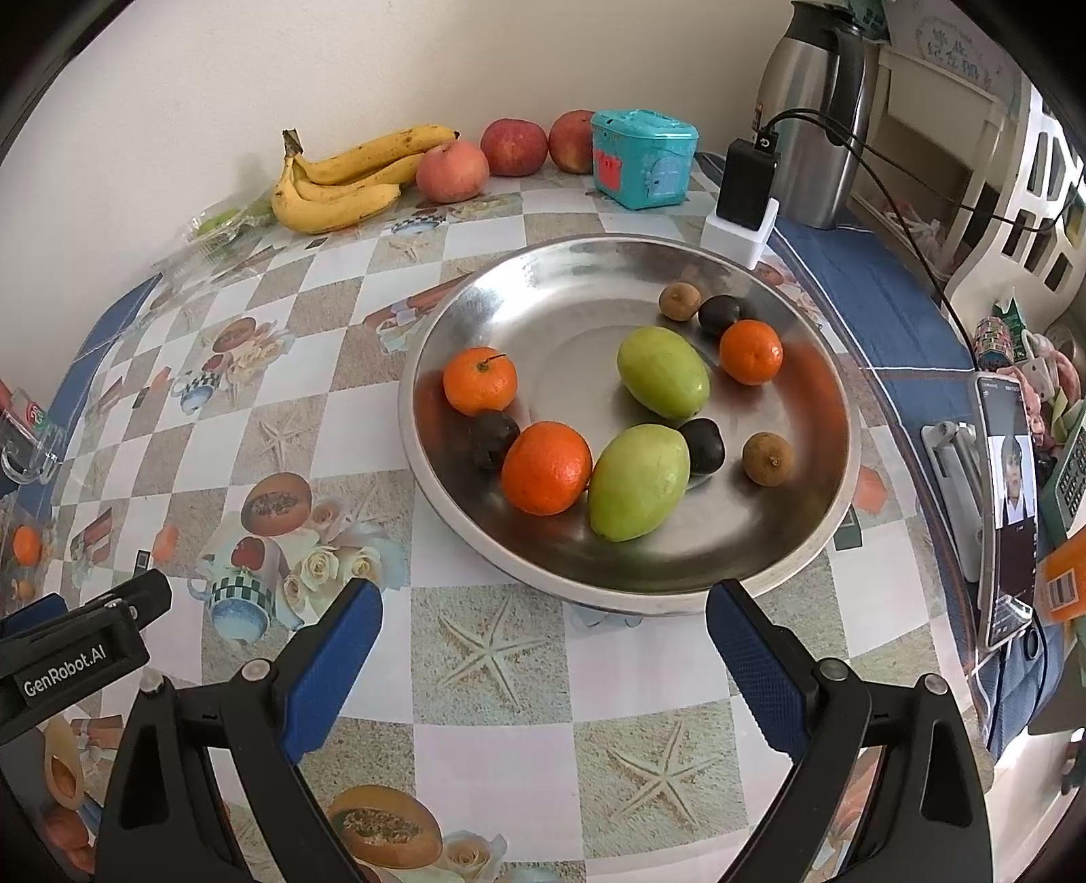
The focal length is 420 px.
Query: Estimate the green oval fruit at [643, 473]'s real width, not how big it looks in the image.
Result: 3.6 cm
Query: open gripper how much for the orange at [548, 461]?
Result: 3.4 cm
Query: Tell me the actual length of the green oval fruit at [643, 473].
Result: 5.2 cm
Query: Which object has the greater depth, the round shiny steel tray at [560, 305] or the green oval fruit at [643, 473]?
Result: the round shiny steel tray
